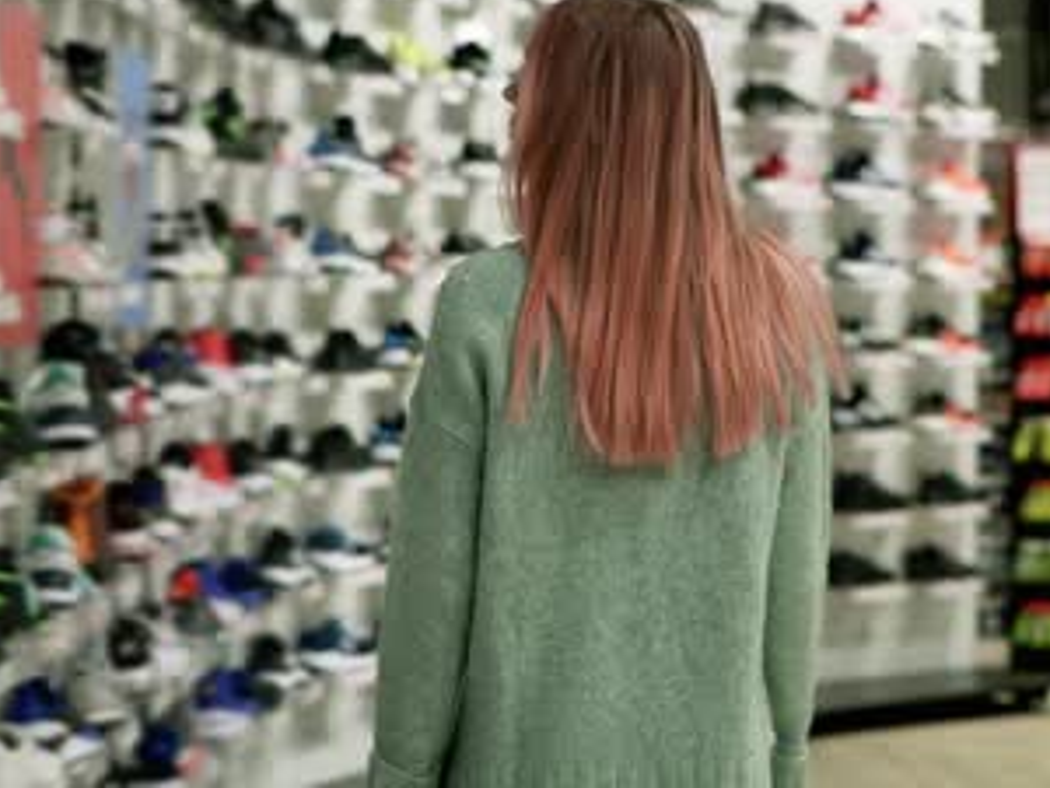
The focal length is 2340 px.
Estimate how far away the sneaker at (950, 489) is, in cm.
958.6
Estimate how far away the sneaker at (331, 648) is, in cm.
750.0
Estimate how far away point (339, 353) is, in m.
7.641
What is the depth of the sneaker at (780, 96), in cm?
936.7
